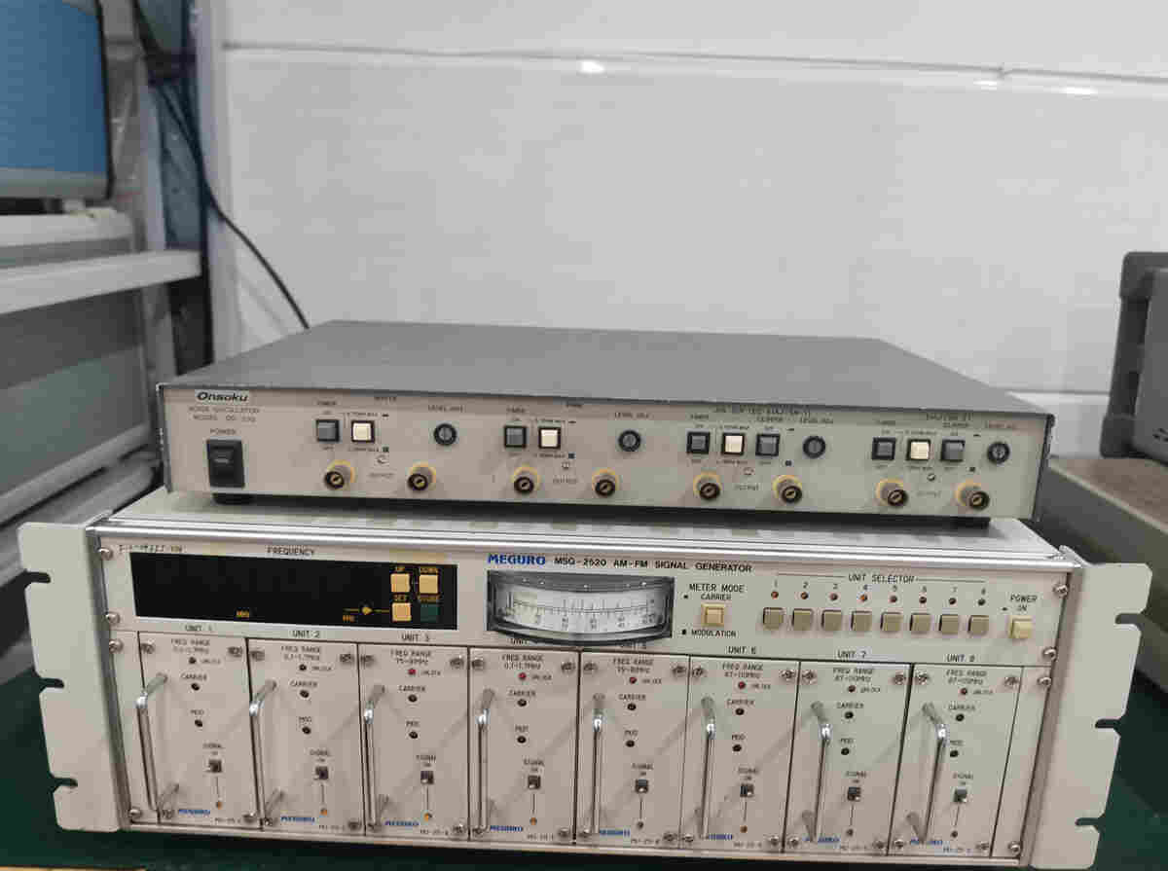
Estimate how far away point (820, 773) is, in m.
0.381
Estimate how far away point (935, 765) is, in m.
0.381
